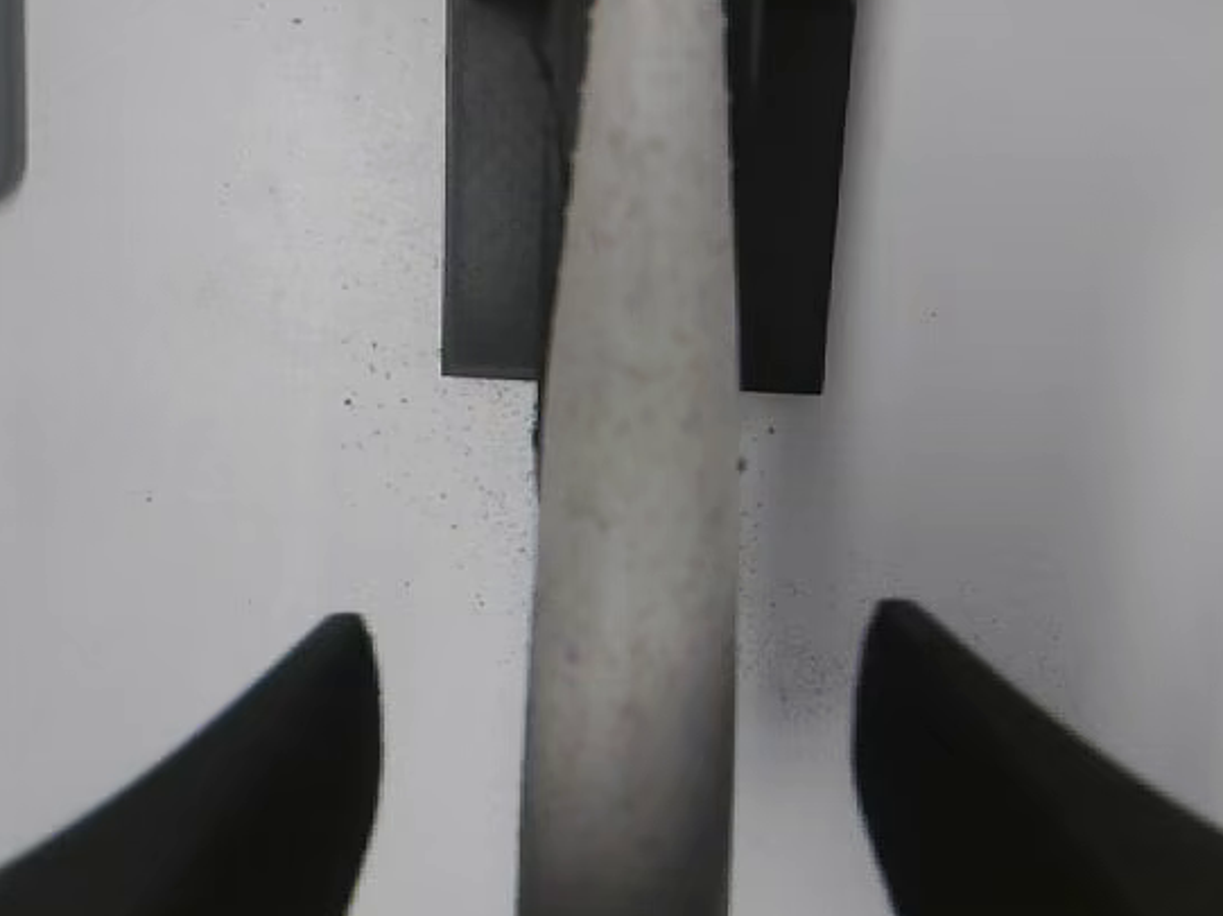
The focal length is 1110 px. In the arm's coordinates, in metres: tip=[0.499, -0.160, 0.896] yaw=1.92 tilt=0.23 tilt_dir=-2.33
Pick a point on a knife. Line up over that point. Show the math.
Knife: at (631, 532)
Spot straight below the gripper: (624, 697)
Gap right in the picture ≈ 0.004 m
Gap up in the picture ≈ 0.027 m
Picture right, in the arm's axes = (cos(yaw), sin(yaw)) = (cos(1.92), sin(1.92)) = (-0.342, 0.940)
Picture up, in the arm's axes = (-sin(yaw), cos(yaw)) = (-0.940, -0.342)
Move = gap right × picture right + gap up × picture up = 0.004 × (-0.342, 0.940) + 0.027 × (-0.940, -0.342) = (-0.027, -0.005) m
Target = tip + move = (0.499, -0.160) + (-0.027, -0.005) = (0.472, -0.165) m
Length of the move = √((-0.027)² + (-0.005)²) = 0.027 m
Lined up already (within 0.02 m)? 0.027 ≥ 0.02, so no
